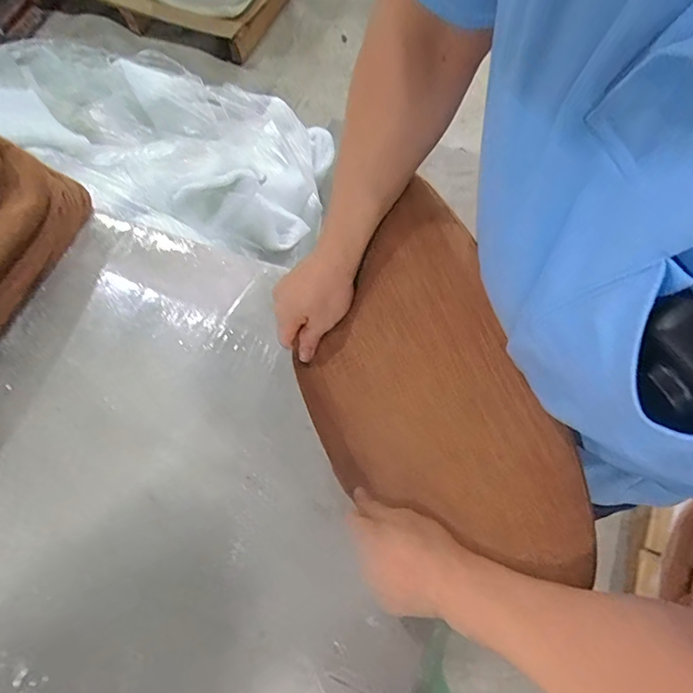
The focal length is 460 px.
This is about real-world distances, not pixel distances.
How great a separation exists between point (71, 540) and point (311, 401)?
0.304 metres

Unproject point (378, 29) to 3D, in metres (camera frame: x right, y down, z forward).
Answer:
(0.024, -0.242, 0.349)

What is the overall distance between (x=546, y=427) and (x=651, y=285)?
0.680 ft

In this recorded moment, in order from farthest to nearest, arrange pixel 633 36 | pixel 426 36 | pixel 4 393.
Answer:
pixel 4 393
pixel 426 36
pixel 633 36

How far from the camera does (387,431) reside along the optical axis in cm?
47.5

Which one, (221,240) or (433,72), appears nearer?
(433,72)

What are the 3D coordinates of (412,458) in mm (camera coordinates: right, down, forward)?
(66, 112, 458)

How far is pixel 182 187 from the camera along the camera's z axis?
1050mm

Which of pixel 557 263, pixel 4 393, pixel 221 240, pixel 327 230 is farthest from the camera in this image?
pixel 221 240

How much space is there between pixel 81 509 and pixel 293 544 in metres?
0.245

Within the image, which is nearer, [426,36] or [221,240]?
[426,36]

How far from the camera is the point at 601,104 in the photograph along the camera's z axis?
192 mm

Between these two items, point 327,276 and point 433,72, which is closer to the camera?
point 433,72

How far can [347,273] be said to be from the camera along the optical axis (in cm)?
48.6

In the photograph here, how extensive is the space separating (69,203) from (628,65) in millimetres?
691

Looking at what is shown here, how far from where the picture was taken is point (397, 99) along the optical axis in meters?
0.369

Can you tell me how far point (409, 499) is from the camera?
45.6 cm

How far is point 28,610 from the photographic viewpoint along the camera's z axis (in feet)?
1.566

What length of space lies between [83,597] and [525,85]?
0.598 meters

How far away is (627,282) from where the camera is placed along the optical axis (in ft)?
0.615

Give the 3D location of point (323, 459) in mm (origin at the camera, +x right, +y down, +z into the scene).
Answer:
(-27, 131, 533)

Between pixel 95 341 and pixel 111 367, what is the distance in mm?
41

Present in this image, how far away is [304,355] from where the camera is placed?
53.9 centimetres
